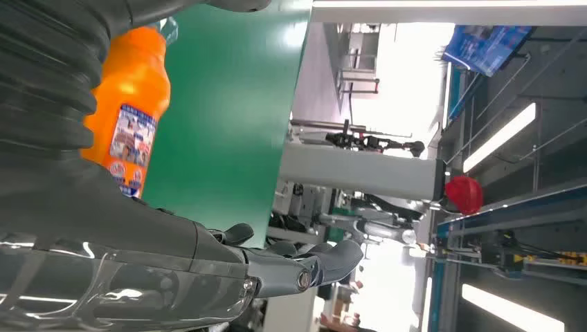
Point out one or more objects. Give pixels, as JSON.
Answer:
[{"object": "bottle", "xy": [131, 111]}]

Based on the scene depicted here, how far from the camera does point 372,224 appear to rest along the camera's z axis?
1.855 meters
